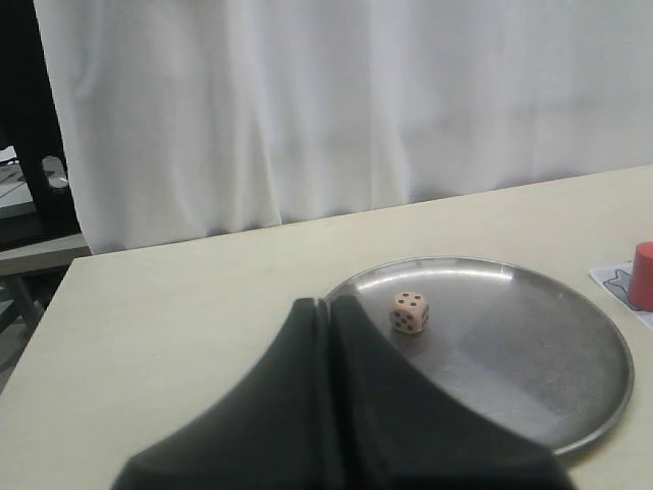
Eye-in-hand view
- jaw tips to the plate at (520, 347) forward along the gripper's axis: 0.253 m
- fingertips → the red disc at (640, 291): 0.443 m
- L/R offset from the jaws to the plate at (520, 347): Right: 0.160 m
